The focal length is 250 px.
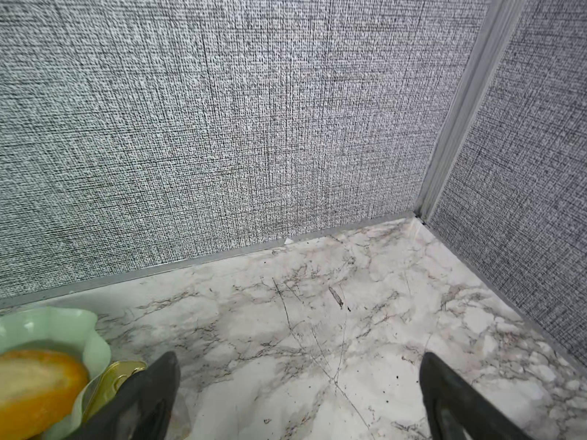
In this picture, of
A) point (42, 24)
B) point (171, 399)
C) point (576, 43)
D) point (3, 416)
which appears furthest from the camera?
point (576, 43)

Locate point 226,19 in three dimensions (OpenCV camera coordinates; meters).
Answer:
(-0.090, -0.250, 0.331)

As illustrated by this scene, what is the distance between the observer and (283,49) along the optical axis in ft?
1.21

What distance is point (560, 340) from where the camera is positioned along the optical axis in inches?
16.41

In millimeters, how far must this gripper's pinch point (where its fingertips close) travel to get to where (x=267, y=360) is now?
284

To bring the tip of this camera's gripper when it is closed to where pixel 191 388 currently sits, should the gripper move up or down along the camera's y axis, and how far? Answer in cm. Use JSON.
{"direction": "down", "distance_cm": 15.2}

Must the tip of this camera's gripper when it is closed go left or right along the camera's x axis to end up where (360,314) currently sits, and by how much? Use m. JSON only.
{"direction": "right", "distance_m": 0.109}

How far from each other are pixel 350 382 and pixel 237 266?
0.847 feet

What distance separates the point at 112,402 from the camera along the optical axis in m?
0.07

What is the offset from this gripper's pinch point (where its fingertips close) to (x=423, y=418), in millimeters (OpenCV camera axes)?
(161, 178, 205)

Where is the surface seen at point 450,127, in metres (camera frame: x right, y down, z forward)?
(0.337, -0.185, 0.530)

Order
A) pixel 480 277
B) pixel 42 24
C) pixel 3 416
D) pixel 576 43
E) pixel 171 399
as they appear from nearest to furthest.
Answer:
1. pixel 171 399
2. pixel 3 416
3. pixel 42 24
4. pixel 576 43
5. pixel 480 277

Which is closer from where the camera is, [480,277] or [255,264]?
[255,264]

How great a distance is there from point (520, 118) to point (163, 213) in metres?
0.66

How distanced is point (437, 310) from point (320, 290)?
0.638ft

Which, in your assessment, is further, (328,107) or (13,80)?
(328,107)

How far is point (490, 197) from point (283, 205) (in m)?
0.42

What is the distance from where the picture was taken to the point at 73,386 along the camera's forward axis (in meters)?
0.29

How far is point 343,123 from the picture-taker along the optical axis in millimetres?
467

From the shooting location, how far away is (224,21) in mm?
331

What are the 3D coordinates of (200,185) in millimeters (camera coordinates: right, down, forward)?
(-170, -58, 452)

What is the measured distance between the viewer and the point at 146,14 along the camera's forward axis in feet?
1.00

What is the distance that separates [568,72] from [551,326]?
0.39m

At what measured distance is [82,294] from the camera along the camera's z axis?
0.42 meters

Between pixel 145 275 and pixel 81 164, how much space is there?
0.640 ft

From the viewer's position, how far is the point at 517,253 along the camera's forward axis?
46.3 cm
